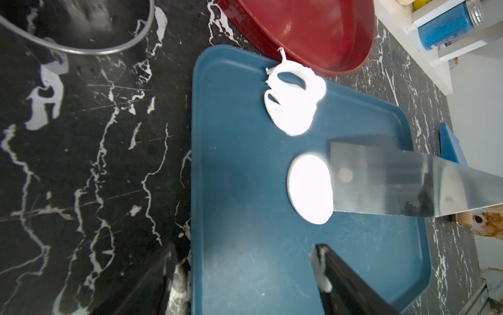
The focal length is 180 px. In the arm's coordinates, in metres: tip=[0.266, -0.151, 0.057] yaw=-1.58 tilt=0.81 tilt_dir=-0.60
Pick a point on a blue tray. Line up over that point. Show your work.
Blue tray: at (254, 240)
Going straight down, the gripper lands at: (216, 234)
Offset right in the image ≈ 0.033 m
Offset up in the image ≈ -0.008 m
Image right, in the arm's axes = (cos(yaw), sin(yaw)) = (cos(-1.58), sin(-1.58)) = (-0.009, -1.000)
Image up, in the arm's axes = (-sin(yaw), cos(yaw)) = (1.000, -0.009)
Move = offset right * image right + offset up * image up = 0.033 * (-0.009, -1.000) + (-0.008) * (1.000, -0.009) = (-0.008, -0.033) m
New position = tip + move = (0.266, -0.151) + (-0.008, -0.033) = (0.258, -0.184) m
Distance to move = sqrt((-0.008)^2 + (-0.033)^2) = 0.034 m
Lined up to begin with (within 0.02 m)? 0.034 >= 0.02, so no
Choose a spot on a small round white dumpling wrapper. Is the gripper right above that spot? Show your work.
Small round white dumpling wrapper: at (308, 179)
Going straight down, the gripper lands at: (216, 234)
Offset right in the image ≈ 0.097 m
Offset up in the image ≈ 0.040 m
Image right, in the arm's axes = (cos(yaw), sin(yaw)) = (cos(-1.58), sin(-1.58)) = (-0.009, -1.000)
Image up, in the arm's axes = (-sin(yaw), cos(yaw)) = (1.000, -0.009)
Move = offset right * image right + offset up * image up = 0.097 * (-0.009, -1.000) + 0.040 * (1.000, -0.009) = (0.039, -0.097) m
New position = tip + move = (0.266, -0.151) + (0.039, -0.097) = (0.305, -0.248) m
Distance to move = sqrt(0.039^2 + (-0.097)^2) = 0.105 m
Lined up (within 0.02 m)? 0.105 >= 0.02, so no
